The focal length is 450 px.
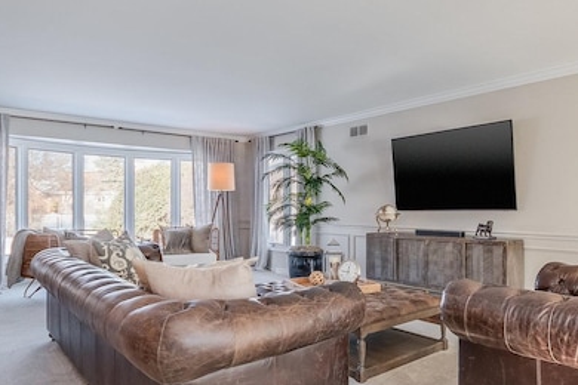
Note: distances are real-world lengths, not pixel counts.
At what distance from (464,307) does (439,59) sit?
8.59ft

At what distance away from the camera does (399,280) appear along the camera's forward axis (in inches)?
192

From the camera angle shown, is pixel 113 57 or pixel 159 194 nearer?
pixel 113 57

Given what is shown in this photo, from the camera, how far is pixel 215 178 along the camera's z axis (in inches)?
269

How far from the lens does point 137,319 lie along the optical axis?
1.70 metres

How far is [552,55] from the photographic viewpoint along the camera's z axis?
3575 millimetres

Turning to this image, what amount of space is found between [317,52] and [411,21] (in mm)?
906

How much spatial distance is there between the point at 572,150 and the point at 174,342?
3.85 meters

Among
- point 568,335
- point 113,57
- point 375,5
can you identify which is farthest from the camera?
point 113,57

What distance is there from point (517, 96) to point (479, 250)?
1.59 meters

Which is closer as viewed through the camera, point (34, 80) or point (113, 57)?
point (113, 57)

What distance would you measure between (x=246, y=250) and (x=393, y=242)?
12.1 ft

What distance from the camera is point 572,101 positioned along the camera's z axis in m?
3.82

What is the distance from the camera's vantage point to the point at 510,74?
4129 millimetres

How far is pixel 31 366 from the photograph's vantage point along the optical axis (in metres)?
3.21

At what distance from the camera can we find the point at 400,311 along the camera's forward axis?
284 centimetres

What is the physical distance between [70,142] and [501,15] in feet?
19.4

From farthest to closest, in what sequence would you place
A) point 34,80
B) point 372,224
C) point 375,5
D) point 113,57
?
point 372,224
point 34,80
point 113,57
point 375,5

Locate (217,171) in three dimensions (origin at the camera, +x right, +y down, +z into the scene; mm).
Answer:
(-1036, -318, 6825)

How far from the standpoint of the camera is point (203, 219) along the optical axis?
24.7 feet

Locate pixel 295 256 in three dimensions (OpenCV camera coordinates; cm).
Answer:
(11, 87, 601)

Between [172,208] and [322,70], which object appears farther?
[172,208]

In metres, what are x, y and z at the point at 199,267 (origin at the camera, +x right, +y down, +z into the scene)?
(-0.42, 0.36, 2.19)
